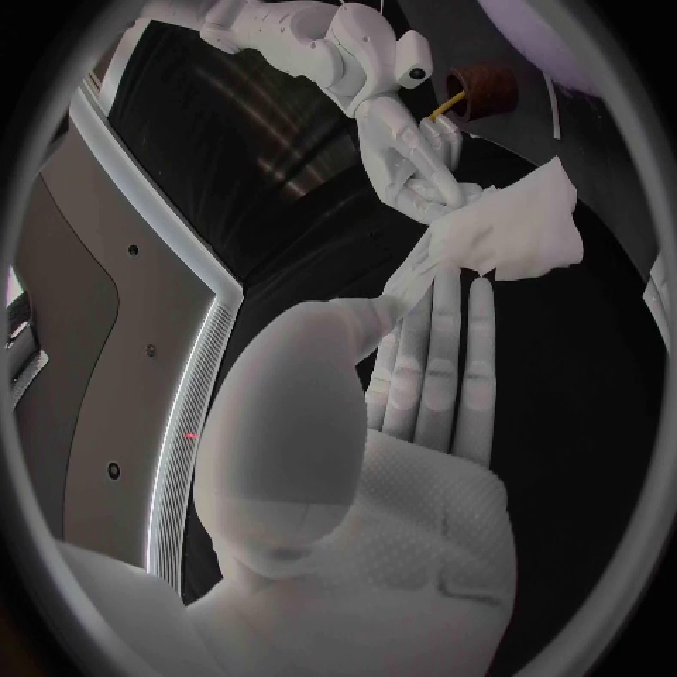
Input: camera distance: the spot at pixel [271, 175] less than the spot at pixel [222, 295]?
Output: yes
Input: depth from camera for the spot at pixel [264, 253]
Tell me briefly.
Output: 1.38 m from the camera.
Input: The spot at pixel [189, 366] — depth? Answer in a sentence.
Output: It's 1.02 m away.
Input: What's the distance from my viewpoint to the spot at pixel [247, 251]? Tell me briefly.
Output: Roughly 1.36 m from the viewpoint.
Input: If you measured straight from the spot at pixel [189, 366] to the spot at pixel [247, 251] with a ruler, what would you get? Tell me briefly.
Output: Roughly 0.81 m.
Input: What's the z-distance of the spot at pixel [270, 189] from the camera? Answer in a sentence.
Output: Its depth is about 1.07 m.
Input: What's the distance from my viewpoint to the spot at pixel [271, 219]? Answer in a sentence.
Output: Its depth is about 1.21 m.
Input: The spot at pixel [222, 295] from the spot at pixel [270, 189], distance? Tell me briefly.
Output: 0.76 m
